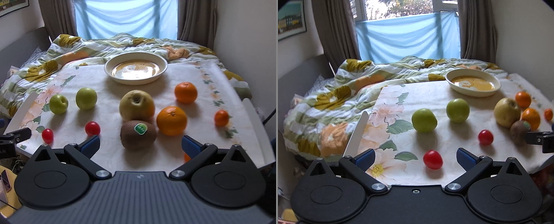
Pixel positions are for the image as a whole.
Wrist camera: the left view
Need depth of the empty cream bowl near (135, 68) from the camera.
407 millimetres
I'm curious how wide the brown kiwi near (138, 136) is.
60 millimetres
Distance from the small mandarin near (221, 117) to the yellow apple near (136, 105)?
176 millimetres
